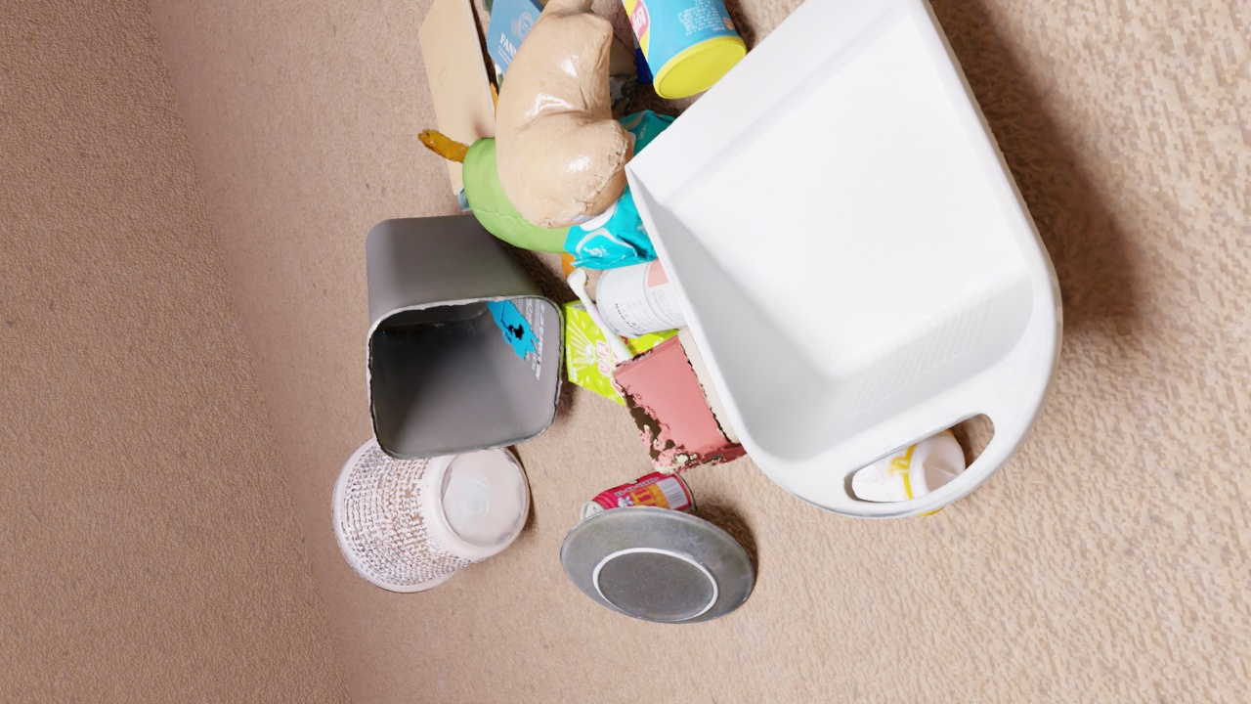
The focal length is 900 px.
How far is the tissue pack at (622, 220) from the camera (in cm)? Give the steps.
Opposite edges: (628, 115), (607, 269)
Actual span ≈ 12.8 cm
Span in the image = sqrt((628 - 607)^2 + (269 - 115)^2) = 155 px
Distance from the camera = focal length * actual span / span in the image = 900 * 12.8 / 155 = 74.3 cm
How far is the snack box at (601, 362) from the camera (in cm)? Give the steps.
Opposite edges: (565, 303), (674, 336)
Actual span ≈ 11.1 cm
Span in the image = sqrt((674 - 565)^2 + (336 - 303)^2) = 114 px
Distance from the camera = focal length * actual span / span in the image = 900 * 11.1 / 114 = 87.6 cm
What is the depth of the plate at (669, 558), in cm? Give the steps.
Opposite edges: (560, 550), (755, 579)
Actual span ≈ 17.8 cm
Span in the image = sqrt((755 - 560)^2 + (579 - 550)^2) = 197 px
Distance from the camera = focal length * actual span / span in the image = 900 * 17.8 / 197 = 81.3 cm
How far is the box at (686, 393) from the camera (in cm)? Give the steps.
Opposite edges: (665, 340), (723, 463)
Actual span ≈ 9.9 cm
Span in the image = sqrt((723 - 665)^2 + (463 - 340)^2) = 136 px
Distance from the camera = focal length * actual span / span in the image = 900 * 9.9 / 136 = 65.5 cm
